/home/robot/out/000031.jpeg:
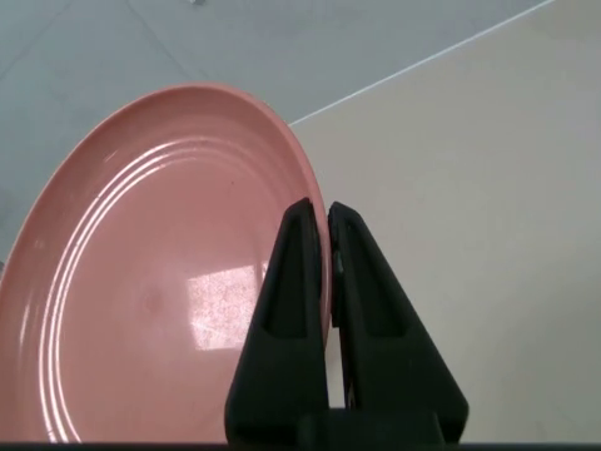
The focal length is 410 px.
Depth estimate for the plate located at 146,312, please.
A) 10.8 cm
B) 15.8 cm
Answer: B
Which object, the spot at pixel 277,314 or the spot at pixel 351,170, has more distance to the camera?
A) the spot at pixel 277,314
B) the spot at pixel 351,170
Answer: B
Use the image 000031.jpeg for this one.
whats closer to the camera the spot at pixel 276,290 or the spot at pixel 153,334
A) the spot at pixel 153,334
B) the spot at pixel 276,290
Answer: B
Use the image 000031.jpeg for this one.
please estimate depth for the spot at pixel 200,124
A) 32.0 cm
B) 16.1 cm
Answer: B
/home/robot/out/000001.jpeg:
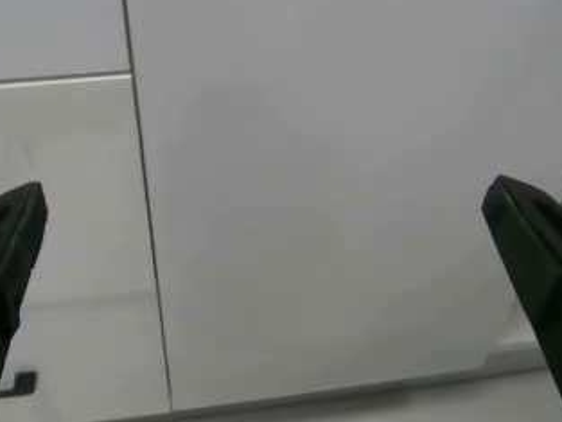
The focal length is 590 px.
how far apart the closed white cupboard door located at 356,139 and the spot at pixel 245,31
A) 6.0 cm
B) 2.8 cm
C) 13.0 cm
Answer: C
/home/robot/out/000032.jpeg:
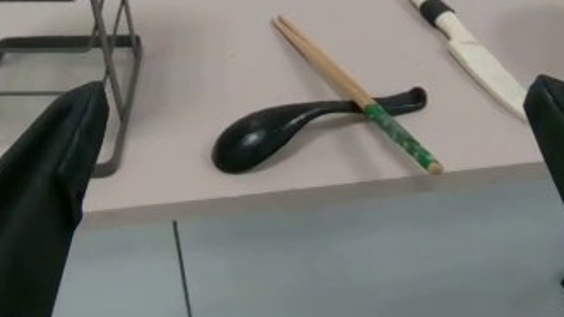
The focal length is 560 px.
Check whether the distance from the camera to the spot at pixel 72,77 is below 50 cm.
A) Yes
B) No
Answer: A
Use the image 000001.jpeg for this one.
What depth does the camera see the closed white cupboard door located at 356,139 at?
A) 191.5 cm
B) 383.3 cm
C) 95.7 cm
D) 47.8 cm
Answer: D
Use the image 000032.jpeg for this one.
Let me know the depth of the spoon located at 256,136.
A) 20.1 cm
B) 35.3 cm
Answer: B
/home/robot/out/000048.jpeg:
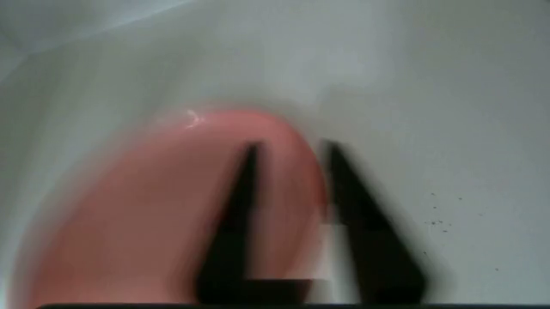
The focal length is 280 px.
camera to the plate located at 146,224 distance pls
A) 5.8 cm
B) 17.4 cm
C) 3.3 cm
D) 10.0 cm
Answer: B
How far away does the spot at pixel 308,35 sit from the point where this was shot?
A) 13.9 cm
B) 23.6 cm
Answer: B
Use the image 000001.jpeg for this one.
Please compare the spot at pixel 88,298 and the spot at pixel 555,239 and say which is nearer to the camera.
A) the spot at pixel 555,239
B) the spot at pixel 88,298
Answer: A
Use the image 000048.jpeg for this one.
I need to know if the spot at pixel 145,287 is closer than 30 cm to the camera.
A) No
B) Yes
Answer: B
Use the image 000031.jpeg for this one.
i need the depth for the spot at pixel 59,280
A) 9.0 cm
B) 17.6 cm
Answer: B
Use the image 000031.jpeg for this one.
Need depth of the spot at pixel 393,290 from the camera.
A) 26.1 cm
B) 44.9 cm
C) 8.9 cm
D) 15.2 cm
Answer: C
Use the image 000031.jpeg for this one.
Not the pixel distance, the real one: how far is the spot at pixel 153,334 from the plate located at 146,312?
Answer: 1.0 cm
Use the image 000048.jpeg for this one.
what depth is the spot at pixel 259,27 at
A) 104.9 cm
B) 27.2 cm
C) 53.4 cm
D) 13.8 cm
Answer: B
